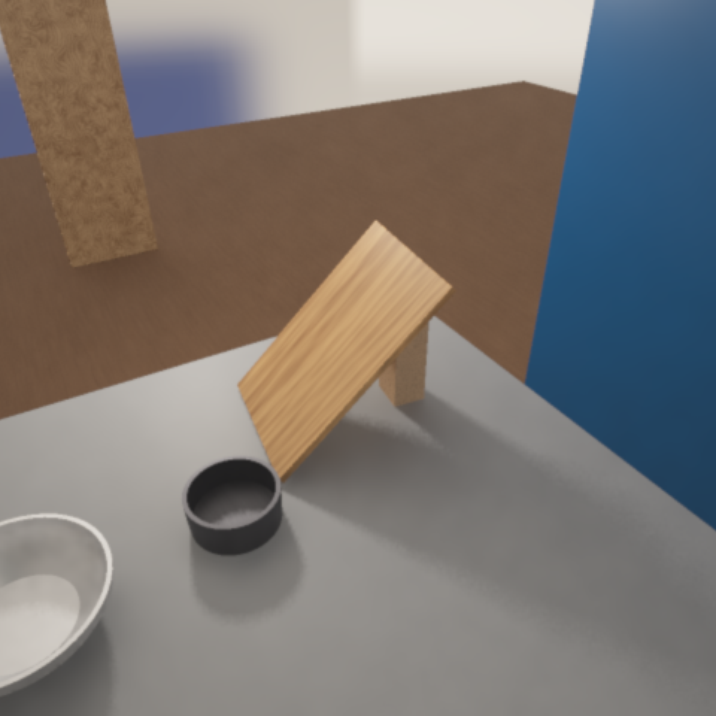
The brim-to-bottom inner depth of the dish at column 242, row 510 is 29mm.
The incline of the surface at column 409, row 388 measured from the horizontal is 90°.
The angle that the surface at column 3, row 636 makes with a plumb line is 90°.
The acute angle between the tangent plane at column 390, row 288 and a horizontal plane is 44°.
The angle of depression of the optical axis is 35°.
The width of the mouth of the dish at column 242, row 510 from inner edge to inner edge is 81mm.
